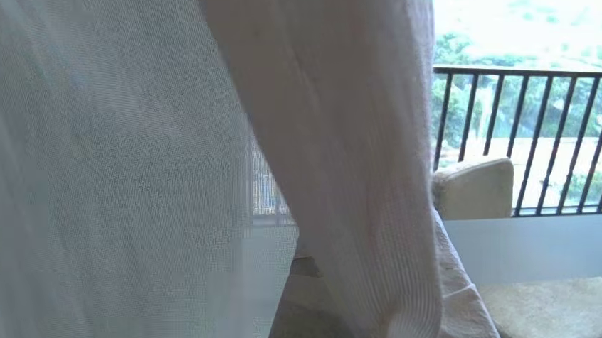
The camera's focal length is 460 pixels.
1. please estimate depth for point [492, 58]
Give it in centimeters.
193.0 centimeters
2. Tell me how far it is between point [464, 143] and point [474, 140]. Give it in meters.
0.048 meters
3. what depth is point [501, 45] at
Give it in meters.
1.911 meters
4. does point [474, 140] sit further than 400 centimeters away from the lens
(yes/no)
no
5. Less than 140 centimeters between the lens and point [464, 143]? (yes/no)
no
